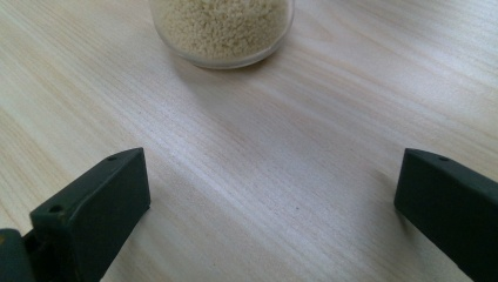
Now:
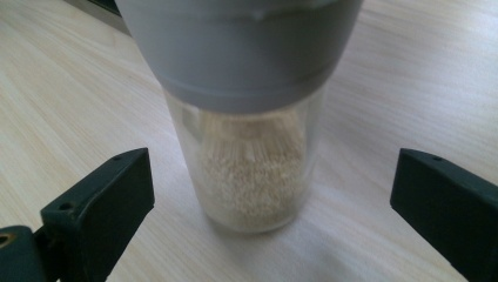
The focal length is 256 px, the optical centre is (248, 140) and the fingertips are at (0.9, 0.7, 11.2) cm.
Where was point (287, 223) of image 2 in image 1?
[260, 64]
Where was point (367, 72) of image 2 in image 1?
out of view
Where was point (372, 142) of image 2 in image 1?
[369, 3]
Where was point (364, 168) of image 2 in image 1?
[356, 25]
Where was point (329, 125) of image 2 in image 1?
out of view
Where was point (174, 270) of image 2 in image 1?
[129, 113]
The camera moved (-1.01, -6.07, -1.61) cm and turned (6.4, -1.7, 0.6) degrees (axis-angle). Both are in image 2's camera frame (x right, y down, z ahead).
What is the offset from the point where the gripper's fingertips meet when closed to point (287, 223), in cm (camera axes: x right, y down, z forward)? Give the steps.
In image 1: (260, 64)
Lens distortion: small
Without the rotation = (260, 64) rotated by (-6.4, 1.7, -0.6) degrees = (267, 94)
Shift in y = 94 - 223 = -129 px
Pixels from centre = 94 - 140 = -46 px
Depth = (focal length * move down - pixels from centre * move ahead) / shift = (256 * (-6.07) - (-46) * (-1.61)) / (-129) = (-1553.92 - 74.06) / (-129) = -1627.98 / (-129) = 12.6 cm
Right of the camera = (x - centre x) * depth / focal length = (287 - 248) * 12.6 / 256 = 1.9 cm
Down from the camera = (y - centre y) * depth / focal length = (223 - 140) * 12.6 / 256 = 4.1 cm
Offset = (right, down, depth) - fingertips = (1.9, 4.1, 12.6) - (0.9, 0.7, 11.2) = (1.0, 3.4, 1.4) cm
Would closing now pinch that exact spot? no
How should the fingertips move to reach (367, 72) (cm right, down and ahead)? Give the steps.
In image 1: out of view, so can't triangulate
Estimated depth ≈ 19.2 cm
Right of the camera = (x - centre x) * depth / focal length = (367 - 248) * 19.2 / 256 = 8.9 cm
Down from the camera = (y - centre y) * depth / focal length = (72 - 140) * 19.2 / 256 = -5.1 cm
Offset = (right, down, depth) - fingertips = (8.9, -5.1, 19.2) - (0.9, 0.7, 11.2) = (8.0, -5.8, 8.0) cm
Would closing now pinch that exact spot? no
